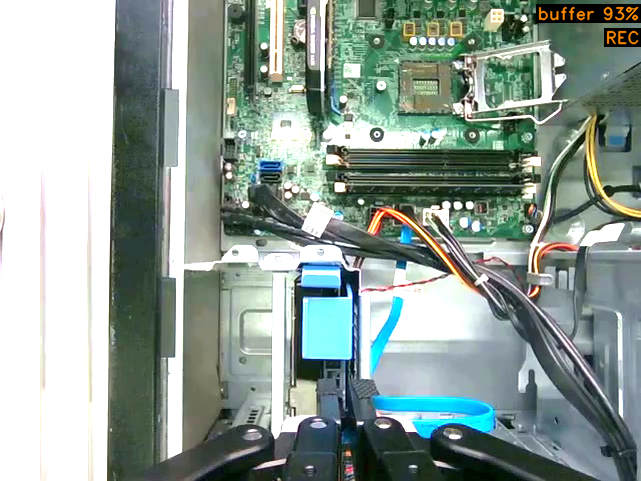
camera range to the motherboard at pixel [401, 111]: 31 centimeters
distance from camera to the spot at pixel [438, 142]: 31 centimeters
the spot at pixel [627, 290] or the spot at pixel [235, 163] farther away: the spot at pixel [235, 163]
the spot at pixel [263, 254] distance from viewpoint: 32 centimeters
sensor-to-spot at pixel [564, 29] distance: 28 centimeters
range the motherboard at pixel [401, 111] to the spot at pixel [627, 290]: 19 centimeters
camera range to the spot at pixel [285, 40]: 31 centimeters
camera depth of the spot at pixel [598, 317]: 30 centimeters
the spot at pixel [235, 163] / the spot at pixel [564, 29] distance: 26 centimeters
